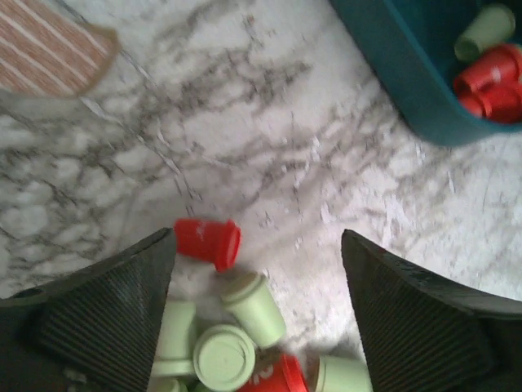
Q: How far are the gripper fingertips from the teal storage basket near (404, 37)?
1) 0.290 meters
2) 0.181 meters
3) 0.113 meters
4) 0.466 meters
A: 2)
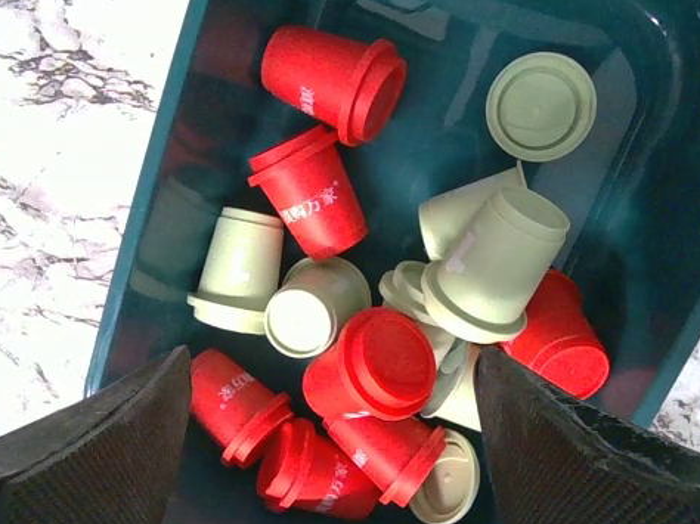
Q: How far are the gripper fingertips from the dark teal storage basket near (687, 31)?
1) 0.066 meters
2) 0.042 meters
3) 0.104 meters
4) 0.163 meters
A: 4)
